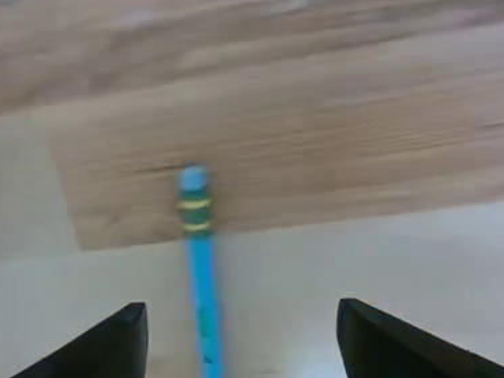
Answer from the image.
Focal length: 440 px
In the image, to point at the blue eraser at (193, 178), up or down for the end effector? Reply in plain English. In this camera frame, the fingers aim at the blue eraser at (193, 178) once they move up.
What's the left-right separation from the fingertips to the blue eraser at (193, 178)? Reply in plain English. Taken left-right from the claw, the blue eraser at (193, 178) is located 1.2 centimetres left.
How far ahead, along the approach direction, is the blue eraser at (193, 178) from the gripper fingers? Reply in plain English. The gripper's remaining advance to be level with the blue eraser at (193, 178) is 2.1 centimetres.
